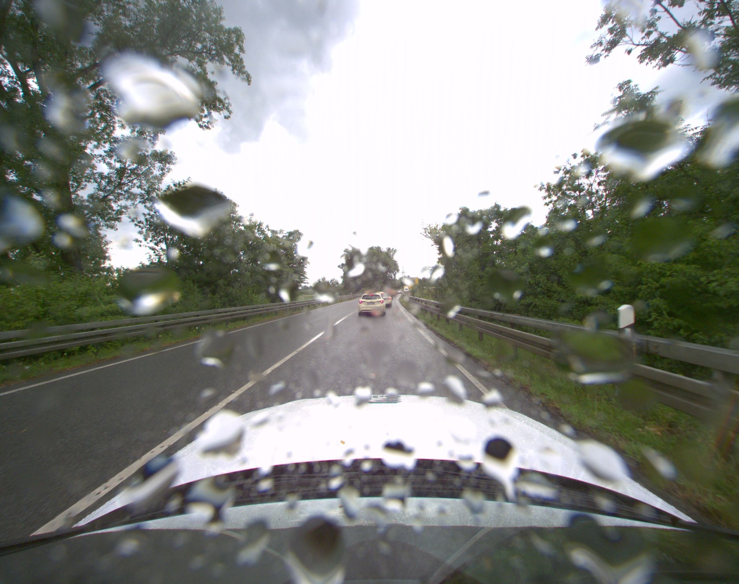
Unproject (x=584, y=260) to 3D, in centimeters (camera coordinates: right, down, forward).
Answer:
(501, -71, 661)

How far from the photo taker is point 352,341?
8646mm

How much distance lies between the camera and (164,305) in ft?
39.1

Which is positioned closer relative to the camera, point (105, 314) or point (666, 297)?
point (666, 297)

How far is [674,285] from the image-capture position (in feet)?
13.4

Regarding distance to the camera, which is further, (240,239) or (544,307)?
(240,239)

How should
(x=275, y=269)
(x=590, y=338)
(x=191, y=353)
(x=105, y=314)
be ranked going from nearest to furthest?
(x=590, y=338), (x=191, y=353), (x=105, y=314), (x=275, y=269)

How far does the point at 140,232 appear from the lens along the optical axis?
1966cm

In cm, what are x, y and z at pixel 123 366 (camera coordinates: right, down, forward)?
(-552, 165, 607)

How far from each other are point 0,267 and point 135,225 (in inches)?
233

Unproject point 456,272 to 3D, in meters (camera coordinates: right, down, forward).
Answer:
(6.08, -1.32, 20.54)

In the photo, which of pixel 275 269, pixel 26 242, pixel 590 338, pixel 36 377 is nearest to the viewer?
pixel 590 338

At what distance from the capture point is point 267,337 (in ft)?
32.0

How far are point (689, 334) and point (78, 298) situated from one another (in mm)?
14568

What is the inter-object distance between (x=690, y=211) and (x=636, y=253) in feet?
16.8

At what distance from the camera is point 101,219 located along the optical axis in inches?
623

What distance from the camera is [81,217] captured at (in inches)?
563

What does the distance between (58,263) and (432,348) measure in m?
24.3

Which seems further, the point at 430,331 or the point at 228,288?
the point at 228,288

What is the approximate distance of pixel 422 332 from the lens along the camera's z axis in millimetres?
10349

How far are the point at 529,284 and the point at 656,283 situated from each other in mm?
3687

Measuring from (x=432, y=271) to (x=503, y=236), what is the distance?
31.7 feet

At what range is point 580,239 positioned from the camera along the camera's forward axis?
8777 mm
